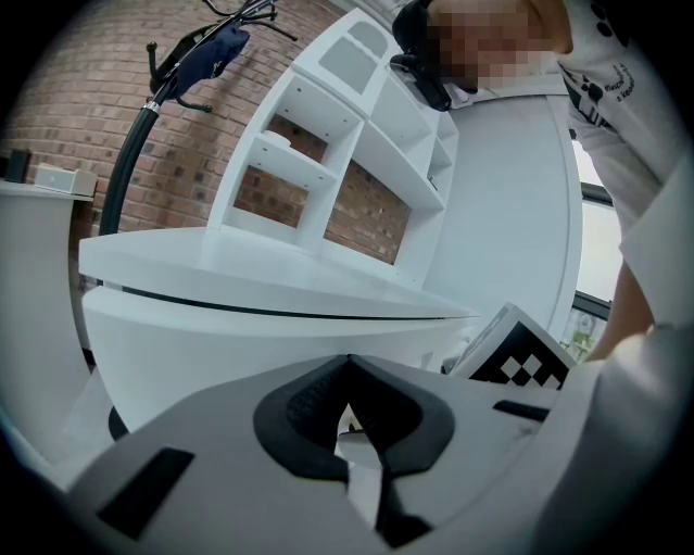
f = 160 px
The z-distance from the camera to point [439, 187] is 92.0 centimetres.
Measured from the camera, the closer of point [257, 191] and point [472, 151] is point [257, 191].
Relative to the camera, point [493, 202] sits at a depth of 91.4 centimetres.
